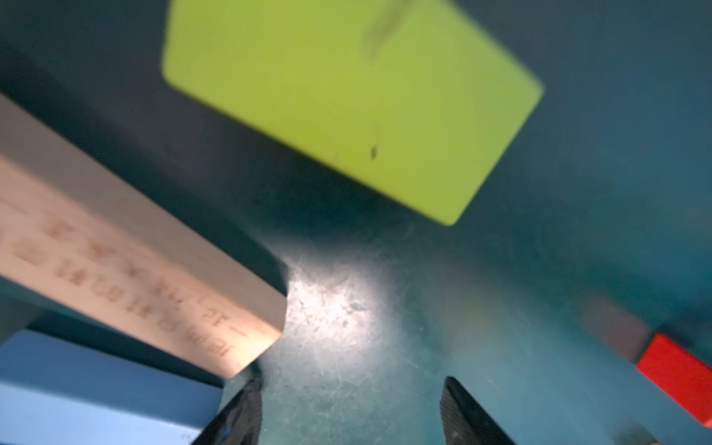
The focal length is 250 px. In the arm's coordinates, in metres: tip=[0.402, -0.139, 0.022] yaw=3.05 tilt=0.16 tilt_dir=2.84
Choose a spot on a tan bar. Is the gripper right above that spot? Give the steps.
Tan bar: at (134, 269)
Going straight down, the gripper lands at: (352, 360)
Error right in the image ≈ -0.051 m
Error up in the image ≈ 0.056 m
Image right, in the arm's axes = (cos(yaw), sin(yaw)) = (cos(3.05), sin(3.05)) = (-0.996, 0.091)
Image up, in the arm's axes = (-sin(yaw), cos(yaw)) = (-0.091, -0.996)
Move = error right × image right + error up × image up = -0.051 × (-0.996, 0.091) + 0.056 × (-0.091, -0.996) = (0.046, -0.060) m
Target = tip + move = (0.402, -0.139) + (0.046, -0.060) = (0.448, -0.199) m
Distance to move = √(0.046² + (-0.060)²) = 0.076 m
Lined up (within 0.02 m)? 0.076 ≥ 0.02, so no
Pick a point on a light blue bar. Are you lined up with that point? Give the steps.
Light blue bar: at (76, 384)
Going straight down, the gripper lands at: (352, 360)
Error right in the image ≈ -0.086 m
Error up in the image ≈ 0.015 m (as if seen from straight overhead; perspective puts the point's pixel below the landing spot)
Image right, in the arm's axes = (cos(yaw), sin(yaw)) = (cos(3.05), sin(3.05)) = (-0.996, 0.091)
Image up, in the arm's axes = (-sin(yaw), cos(yaw)) = (-0.091, -0.996)
Move = error right × image right + error up × image up = -0.086 × (-0.996, 0.091) + 0.015 × (-0.091, -0.996) = (0.084, -0.023) m
Target = tip + move = (0.402, -0.139) + (0.084, -0.023) = (0.486, -0.162) m
Distance to move = √(0.084² + (-0.023)²) = 0.087 m
Lined up (within 0.02 m)? 0.087 ≥ 0.02, so no
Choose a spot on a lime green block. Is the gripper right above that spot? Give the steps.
Lime green block: at (347, 104)
Going straight down, the gripper lands at: (352, 360)
Error right in the image ≈ 0.000 m
Error up in the image ≈ 0.086 m
Image right, in the arm's axes = (cos(yaw), sin(yaw)) = (cos(3.05), sin(3.05)) = (-0.996, 0.091)
Image up, in the arm's axes = (-sin(yaw), cos(yaw)) = (-0.091, -0.996)
Move = error right × image right + error up × image up = 0.000 × (-0.996, 0.091) + 0.086 × (-0.091, -0.996) = (-0.008, -0.086) m
Target = tip + move = (0.402, -0.139) + (-0.008, -0.086) = (0.394, -0.225) m
Distance to move = √((-0.008)² + (-0.086)²) = 0.086 m
Lined up (within 0.02 m)? 0.086 ≥ 0.02, so no
